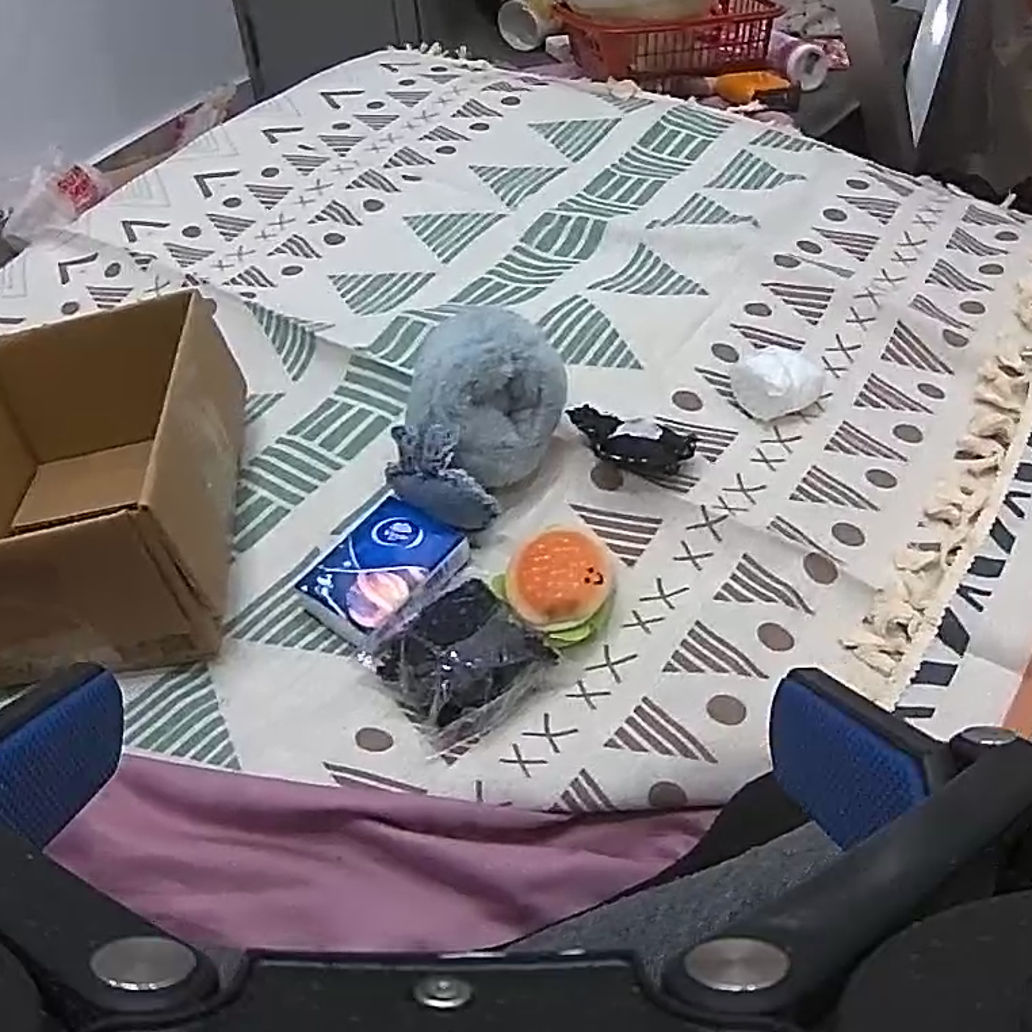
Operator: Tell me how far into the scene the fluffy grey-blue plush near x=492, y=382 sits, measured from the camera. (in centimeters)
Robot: Roughly 48.1 cm
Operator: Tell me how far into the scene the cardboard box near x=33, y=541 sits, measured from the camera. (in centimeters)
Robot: Roughly 40.0 cm
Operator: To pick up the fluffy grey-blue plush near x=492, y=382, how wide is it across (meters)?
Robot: Roughly 0.078 m
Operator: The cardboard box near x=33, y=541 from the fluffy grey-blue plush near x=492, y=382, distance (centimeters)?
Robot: Roughly 22.3 cm
